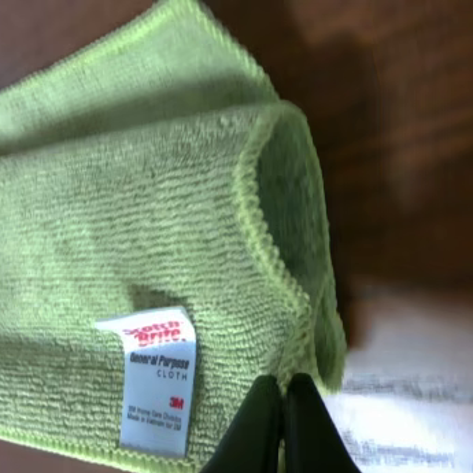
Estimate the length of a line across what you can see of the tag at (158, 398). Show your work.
Physical size ≈ 4.6 cm
Edge pixels: (141, 312), (171, 457)
Size in pixels = √((171 − 141)² + (457 − 312)²) = 148 px
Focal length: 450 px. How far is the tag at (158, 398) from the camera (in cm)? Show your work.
Distance = focal length × physical size / size in pixels = 450 × 4.6 / 148 = 14.0 cm
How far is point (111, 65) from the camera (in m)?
0.144
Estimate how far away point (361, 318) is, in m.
0.123
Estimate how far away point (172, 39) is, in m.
0.130
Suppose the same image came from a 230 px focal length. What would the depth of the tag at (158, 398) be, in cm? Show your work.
Distance = focal length × physical size / size in pixels = 230 × 4.6 / 148 = 7.1 cm
